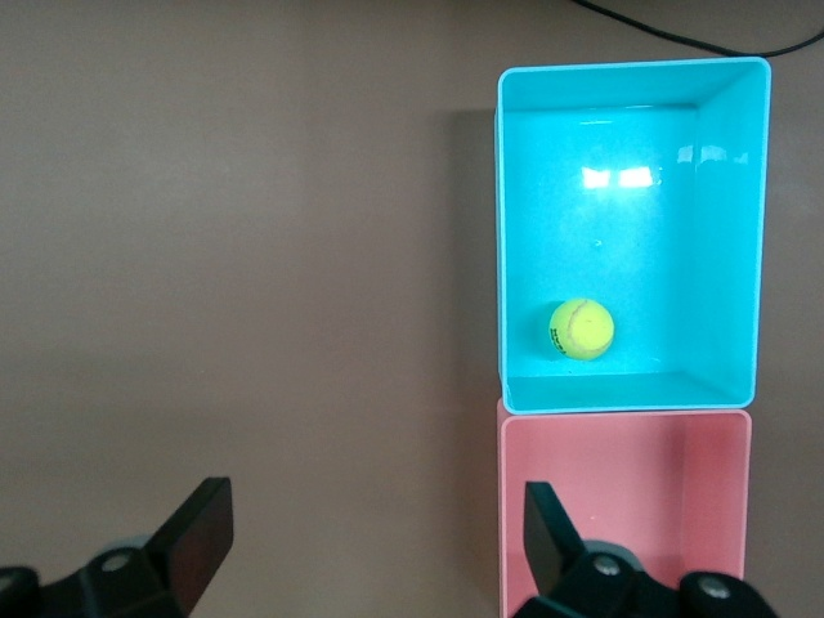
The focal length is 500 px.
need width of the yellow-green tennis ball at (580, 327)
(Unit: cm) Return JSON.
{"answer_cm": 6}
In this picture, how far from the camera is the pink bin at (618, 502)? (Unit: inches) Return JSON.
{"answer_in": 23}
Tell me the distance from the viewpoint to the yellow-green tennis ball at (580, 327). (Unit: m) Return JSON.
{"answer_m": 0.51}
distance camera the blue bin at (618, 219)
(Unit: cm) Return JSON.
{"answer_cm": 56}
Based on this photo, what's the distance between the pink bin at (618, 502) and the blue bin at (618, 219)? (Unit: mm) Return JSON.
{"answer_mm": 336}
